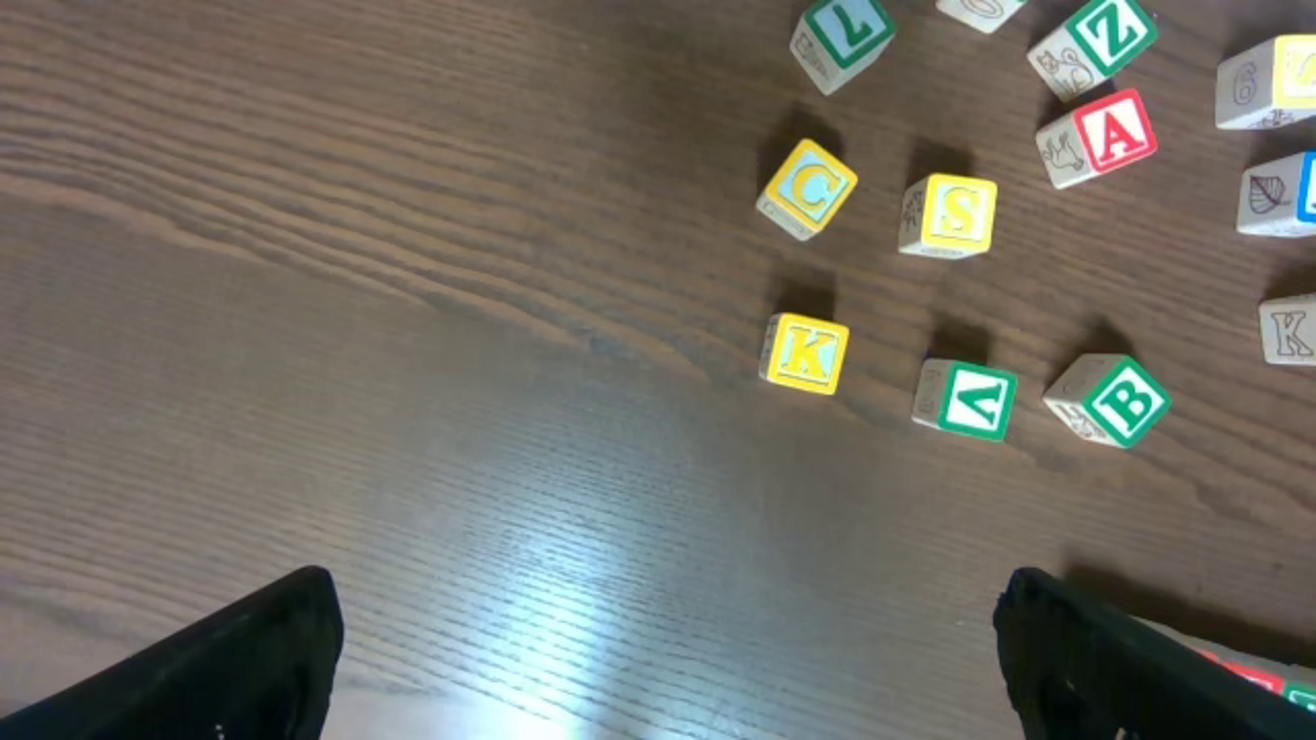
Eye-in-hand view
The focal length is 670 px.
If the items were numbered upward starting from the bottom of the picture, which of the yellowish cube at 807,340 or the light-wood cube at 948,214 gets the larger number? the light-wood cube
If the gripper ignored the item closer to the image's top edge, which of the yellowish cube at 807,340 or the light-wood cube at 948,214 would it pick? the yellowish cube
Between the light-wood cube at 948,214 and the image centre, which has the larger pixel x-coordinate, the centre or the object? the object
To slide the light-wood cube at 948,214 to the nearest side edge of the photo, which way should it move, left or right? right
